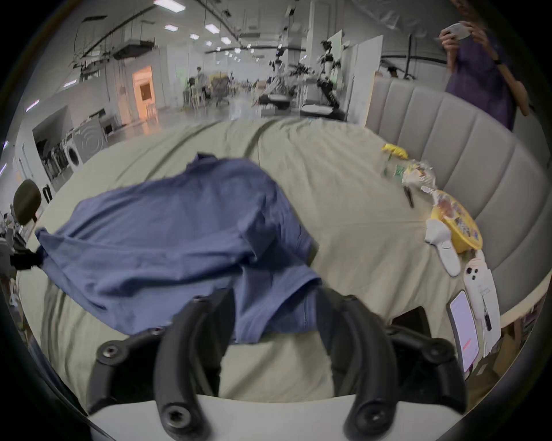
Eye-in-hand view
Operator: Say which is more distant from the camera: the surface at 333,93 or the surface at 220,230. Answer in JSON.
Robot: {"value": "surface at 333,93"}
Operator: Nearer to camera: the surface at 205,287, or the surface at 357,255? Answer in JSON.
Robot: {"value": "surface at 205,287"}
Operator: Tell me if the surface at 175,114 is farther away than the surface at 301,111. Answer in JSON.
Robot: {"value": true}
